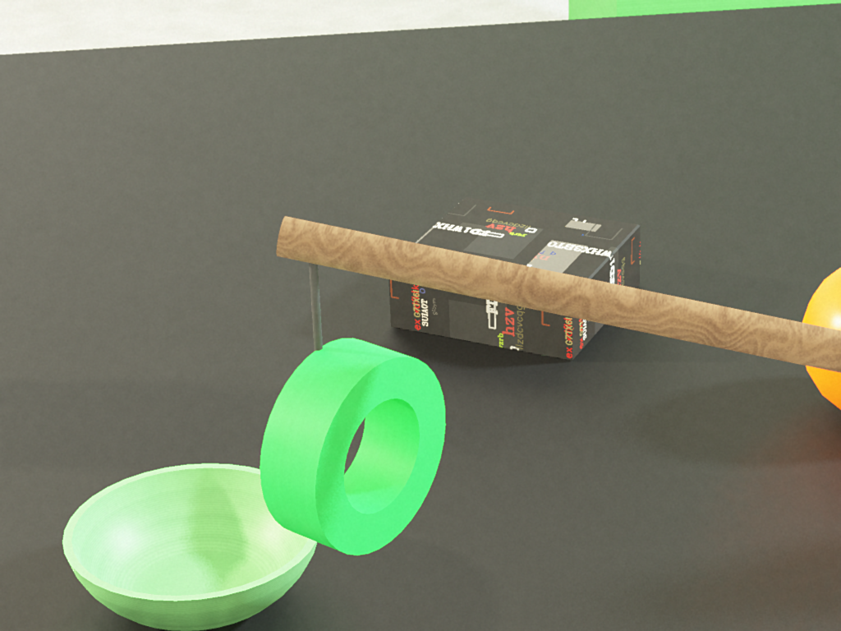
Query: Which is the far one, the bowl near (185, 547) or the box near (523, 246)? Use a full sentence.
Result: Seen from the camera, of the bowl near (185, 547) and the box near (523, 246) the further one is the box.
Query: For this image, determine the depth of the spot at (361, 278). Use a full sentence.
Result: The distance between the lens and the spot at (361, 278) is 40 inches.
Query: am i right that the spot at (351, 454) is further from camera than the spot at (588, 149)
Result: No.
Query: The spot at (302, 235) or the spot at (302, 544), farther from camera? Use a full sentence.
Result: Between the spot at (302, 544) and the spot at (302, 235), the one that lies farther from the camera is the spot at (302, 544).
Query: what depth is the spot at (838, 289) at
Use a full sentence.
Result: The spot at (838, 289) lies at roughly 34 inches from the camera.
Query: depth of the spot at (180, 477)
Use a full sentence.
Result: In this image, the depth of the spot at (180, 477) is roughly 32 inches.
